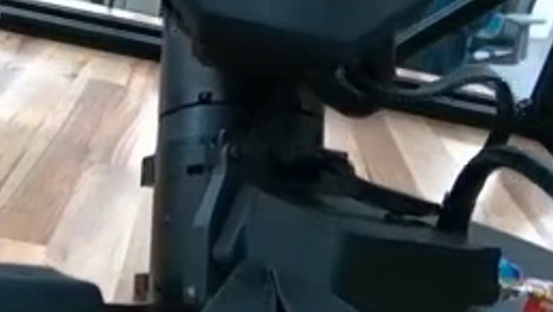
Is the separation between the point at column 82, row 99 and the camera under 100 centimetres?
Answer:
yes
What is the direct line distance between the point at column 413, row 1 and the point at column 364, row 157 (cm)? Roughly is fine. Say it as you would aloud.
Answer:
forty-eight centimetres
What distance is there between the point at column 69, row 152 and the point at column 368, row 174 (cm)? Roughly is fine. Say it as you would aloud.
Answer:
twenty-five centimetres
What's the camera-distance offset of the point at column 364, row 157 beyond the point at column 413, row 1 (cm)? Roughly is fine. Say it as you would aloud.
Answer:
forty-eight centimetres
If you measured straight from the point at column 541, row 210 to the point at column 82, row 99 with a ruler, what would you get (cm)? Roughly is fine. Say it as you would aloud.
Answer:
forty-one centimetres
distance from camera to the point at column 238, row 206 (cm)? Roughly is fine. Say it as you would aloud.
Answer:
nineteen centimetres
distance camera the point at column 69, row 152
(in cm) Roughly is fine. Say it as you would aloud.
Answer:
fifty centimetres
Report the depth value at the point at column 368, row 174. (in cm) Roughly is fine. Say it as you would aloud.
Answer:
sixty centimetres
